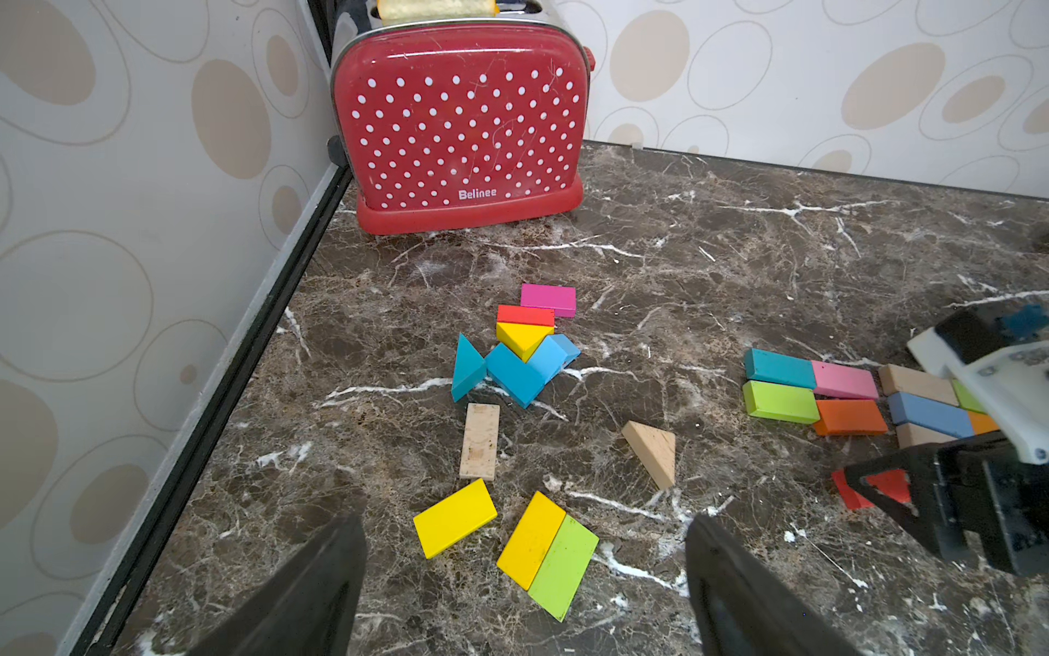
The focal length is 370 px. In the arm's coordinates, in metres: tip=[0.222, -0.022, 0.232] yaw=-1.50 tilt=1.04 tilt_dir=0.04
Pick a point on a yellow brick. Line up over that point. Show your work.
Yellow brick: at (530, 543)
Going straight down, the gripper lands at: (502, 562)
Gap right in the image ~ 0.021 m
Gap up in the image ~ 0.013 m
Image right, in the arm's axes = (cos(yaw), sin(yaw)) = (cos(-1.50), sin(-1.50)) = (0.071, -0.997)
Image up, in the arm's axes = (-sin(yaw), cos(yaw)) = (0.997, 0.071)
Move = gap right * image right + gap up * image up = 0.021 * (0.071, -0.997) + 0.013 * (0.997, 0.071) = (0.014, -0.020) m
New position = tip + move = (0.222, -0.022) + (0.014, -0.020) = (0.236, -0.042) m
Distance to move = sqrt(0.014**2 + (-0.020)**2) = 0.024 m
Lined up already (within 0.02 m)? 0.024 >= 0.02, so no
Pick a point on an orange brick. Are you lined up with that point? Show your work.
Orange brick: at (854, 415)
Going straight down, the gripper lands at: (502, 562)
Gap right in the image ~ 0.330 m
Gap up in the image ~ 0.112 m
Image right, in the arm's axes = (cos(yaw), sin(yaw)) = (cos(-1.50), sin(-1.50)) = (0.071, -0.997)
Image up, in the arm's axes = (-sin(yaw), cos(yaw)) = (0.997, 0.071)
Move = gap right * image right + gap up * image up = 0.330 * (0.071, -0.997) + 0.112 * (0.997, 0.071) = (0.135, -0.321) m
New position = tip + move = (0.222, -0.022) + (0.135, -0.321) = (0.357, -0.343) m
Distance to move = sqrt(0.135**2 + (-0.321)**2) = 0.348 m
Lined up (within 0.02 m)? 0.348 >= 0.02, so no
